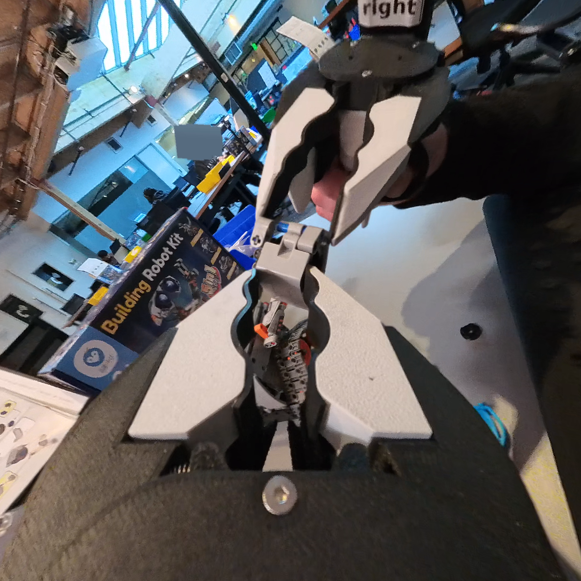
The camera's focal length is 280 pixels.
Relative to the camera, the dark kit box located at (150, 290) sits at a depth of 411 mm.
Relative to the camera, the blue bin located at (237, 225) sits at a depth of 767 mm.
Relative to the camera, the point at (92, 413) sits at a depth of 65 mm.
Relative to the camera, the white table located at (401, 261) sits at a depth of 387 mm.
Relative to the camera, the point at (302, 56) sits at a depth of 5115 mm.
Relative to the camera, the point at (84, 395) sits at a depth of 323 mm.
